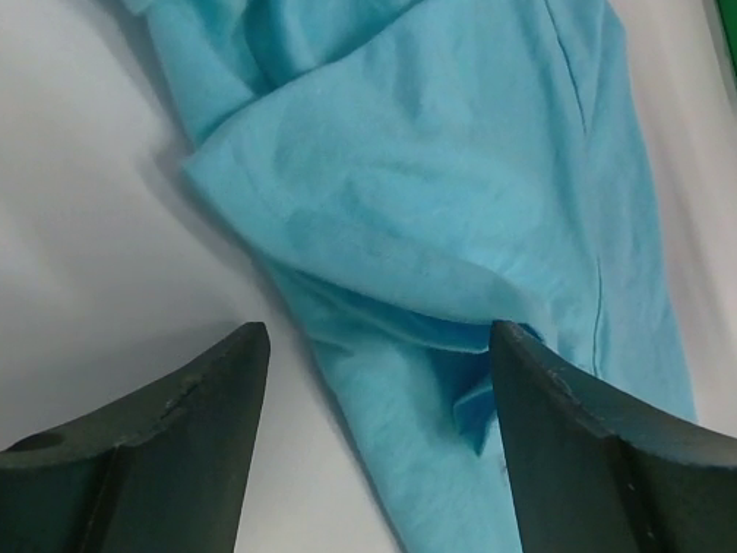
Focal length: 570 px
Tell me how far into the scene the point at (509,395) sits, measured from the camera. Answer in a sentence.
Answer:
By my estimate, the point at (509,395) is 128 millimetres from the camera.
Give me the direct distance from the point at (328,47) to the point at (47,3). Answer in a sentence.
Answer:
distance from the point at (328,47) to the point at (47,3) is roughly 67 millimetres
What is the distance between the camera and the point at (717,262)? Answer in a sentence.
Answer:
The photo places the point at (717,262) at a depth of 378 millimetres.
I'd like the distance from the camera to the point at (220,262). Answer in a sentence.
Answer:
From where the picture was taken, the point at (220,262) is about 145 millimetres away.
